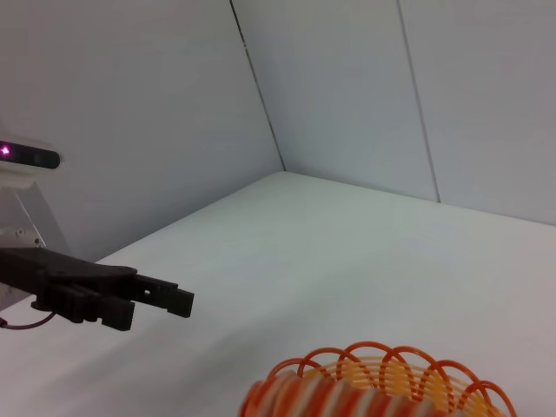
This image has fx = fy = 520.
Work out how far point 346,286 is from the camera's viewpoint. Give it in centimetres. approx. 51.8 centimetres
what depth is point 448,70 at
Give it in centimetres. approx. 52.5 centimetres
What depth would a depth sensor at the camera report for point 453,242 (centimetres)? approx. 52.9 centimetres
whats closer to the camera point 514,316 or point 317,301 point 514,316
